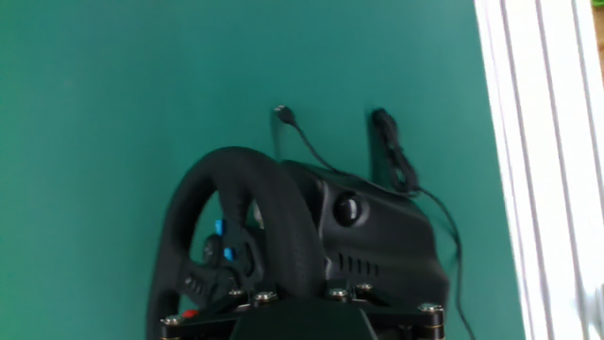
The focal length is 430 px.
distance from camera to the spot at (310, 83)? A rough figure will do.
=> about 514 millimetres
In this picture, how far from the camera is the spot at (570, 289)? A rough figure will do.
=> about 508 millimetres
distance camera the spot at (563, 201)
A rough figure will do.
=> about 505 millimetres
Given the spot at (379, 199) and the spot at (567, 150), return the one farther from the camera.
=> the spot at (567, 150)
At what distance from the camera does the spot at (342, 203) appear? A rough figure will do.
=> about 370 millimetres
